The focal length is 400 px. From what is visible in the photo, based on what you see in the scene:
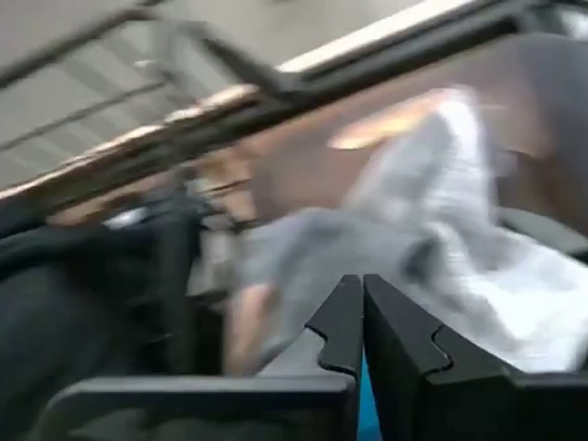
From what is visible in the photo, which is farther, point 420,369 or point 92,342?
point 92,342

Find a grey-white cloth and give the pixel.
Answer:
[467, 270]

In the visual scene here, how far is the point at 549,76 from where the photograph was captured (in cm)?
18.4

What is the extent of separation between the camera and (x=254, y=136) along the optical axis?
0.27m

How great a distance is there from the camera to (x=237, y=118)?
26.5cm

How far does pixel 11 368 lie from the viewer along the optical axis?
0.414 ft

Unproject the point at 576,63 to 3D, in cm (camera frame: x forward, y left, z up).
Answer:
(17.9, -13.6, 7.6)

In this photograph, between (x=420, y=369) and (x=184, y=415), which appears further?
(x=420, y=369)

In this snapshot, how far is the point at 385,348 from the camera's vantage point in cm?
7.7

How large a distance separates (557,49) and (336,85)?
0.382 ft

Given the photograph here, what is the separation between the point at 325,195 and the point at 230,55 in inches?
3.94

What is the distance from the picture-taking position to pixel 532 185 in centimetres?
18.4

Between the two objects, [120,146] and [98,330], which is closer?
[98,330]

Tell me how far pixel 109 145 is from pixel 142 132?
2.9cm

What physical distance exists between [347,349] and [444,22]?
0.21 m

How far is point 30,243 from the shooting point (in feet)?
0.50

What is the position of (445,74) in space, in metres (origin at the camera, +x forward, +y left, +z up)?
(0.216, -0.085, 0.082)

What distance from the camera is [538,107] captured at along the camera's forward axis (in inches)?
7.35
